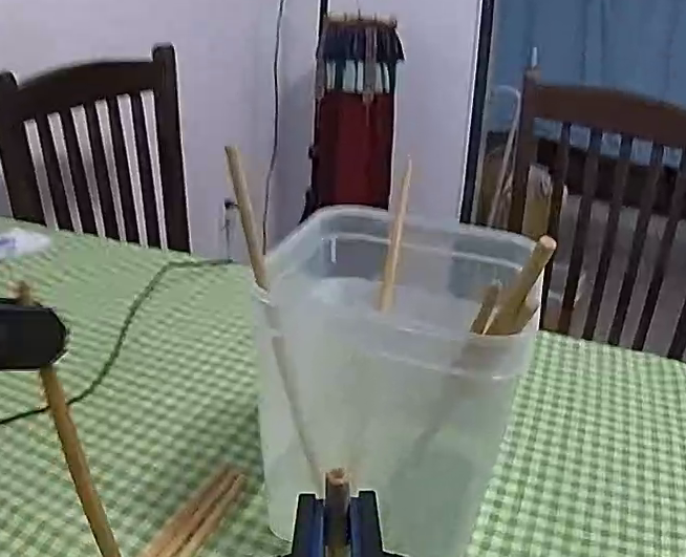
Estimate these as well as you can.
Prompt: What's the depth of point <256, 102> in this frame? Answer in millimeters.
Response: It's about 1889mm away.

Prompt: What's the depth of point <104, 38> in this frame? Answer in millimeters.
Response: It's about 1242mm away.

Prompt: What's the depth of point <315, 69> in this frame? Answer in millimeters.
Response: It's about 1845mm away.

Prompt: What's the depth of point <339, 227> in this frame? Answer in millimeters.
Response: It's about 428mm away.

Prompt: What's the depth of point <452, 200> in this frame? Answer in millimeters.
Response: It's about 2057mm away.

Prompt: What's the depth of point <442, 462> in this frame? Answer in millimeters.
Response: It's about 324mm away.

